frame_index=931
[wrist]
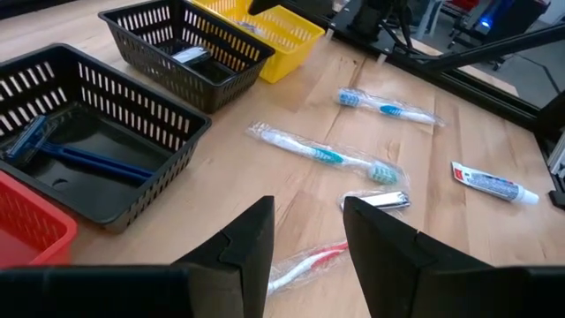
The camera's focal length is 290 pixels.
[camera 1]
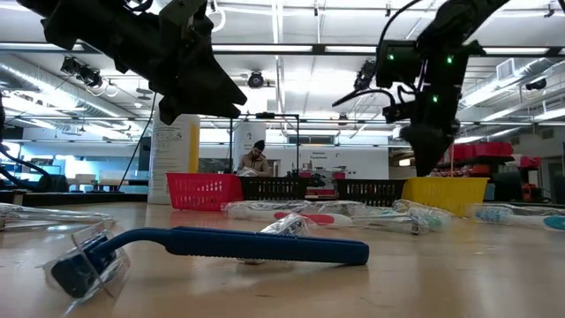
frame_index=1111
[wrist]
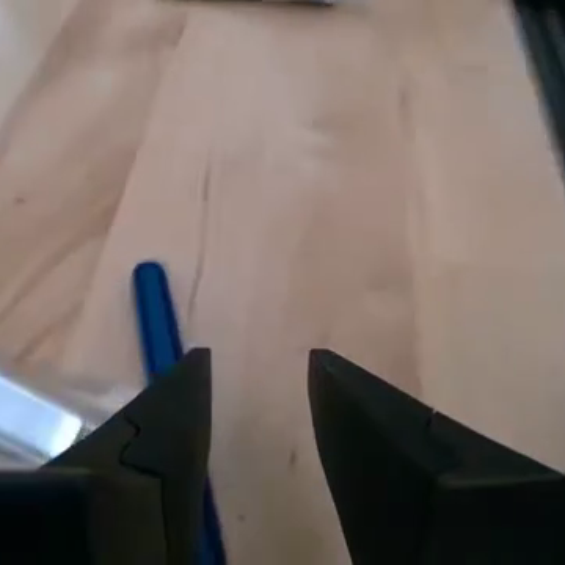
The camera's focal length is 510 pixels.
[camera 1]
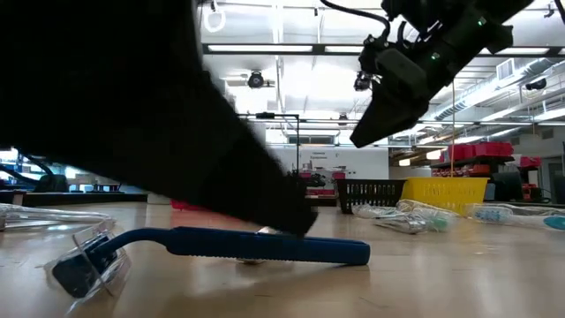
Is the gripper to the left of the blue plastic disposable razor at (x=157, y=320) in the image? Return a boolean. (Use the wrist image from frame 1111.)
False
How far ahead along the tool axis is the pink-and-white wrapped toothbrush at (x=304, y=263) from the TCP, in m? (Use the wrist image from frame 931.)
0.095 m.
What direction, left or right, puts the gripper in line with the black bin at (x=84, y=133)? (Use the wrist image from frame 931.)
Left.
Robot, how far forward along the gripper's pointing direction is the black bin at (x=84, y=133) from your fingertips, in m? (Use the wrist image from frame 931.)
0.149 m.
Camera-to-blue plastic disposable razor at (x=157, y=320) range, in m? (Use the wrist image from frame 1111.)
0.132 m.
